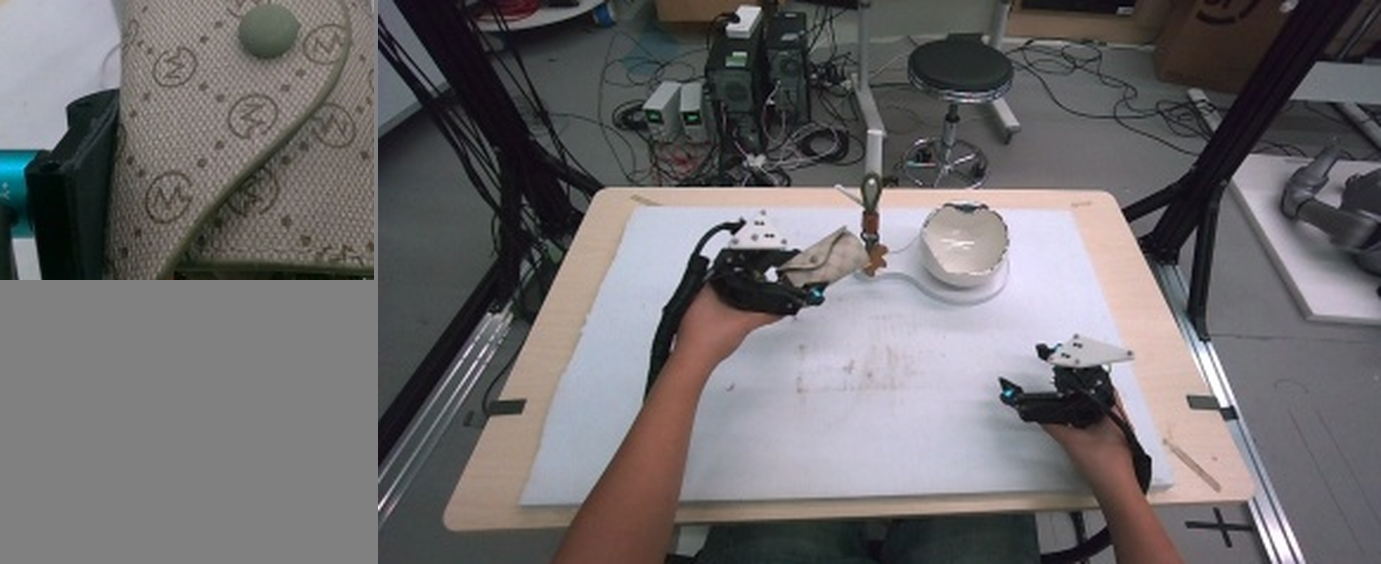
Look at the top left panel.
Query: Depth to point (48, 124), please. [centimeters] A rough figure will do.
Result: roughly 28 centimeters
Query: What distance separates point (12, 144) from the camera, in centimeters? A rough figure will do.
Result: roughly 28 centimeters
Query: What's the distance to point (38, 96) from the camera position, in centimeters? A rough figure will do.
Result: roughly 30 centimeters
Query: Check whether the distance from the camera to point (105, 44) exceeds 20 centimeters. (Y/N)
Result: Y
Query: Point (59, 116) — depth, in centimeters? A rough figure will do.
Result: roughly 28 centimeters
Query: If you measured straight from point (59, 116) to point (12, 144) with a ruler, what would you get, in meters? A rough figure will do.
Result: roughly 0.03 meters
